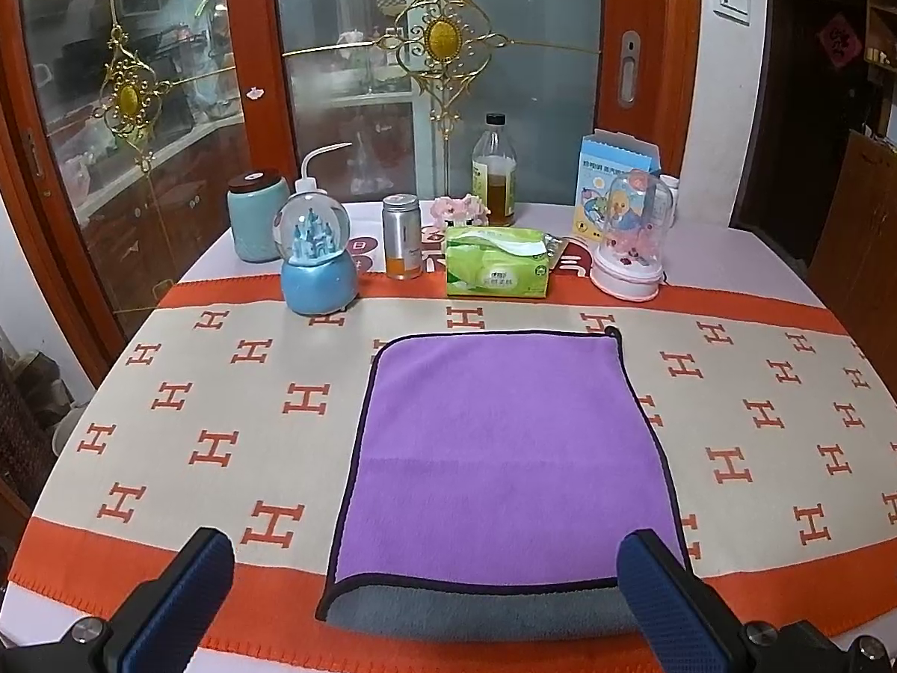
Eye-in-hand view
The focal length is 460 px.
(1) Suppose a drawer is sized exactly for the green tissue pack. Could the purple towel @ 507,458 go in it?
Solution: No.
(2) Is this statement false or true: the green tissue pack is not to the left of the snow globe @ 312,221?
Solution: True.
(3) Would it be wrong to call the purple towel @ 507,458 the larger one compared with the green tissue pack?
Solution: No.
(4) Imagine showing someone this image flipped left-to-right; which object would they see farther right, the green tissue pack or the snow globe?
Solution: The snow globe.
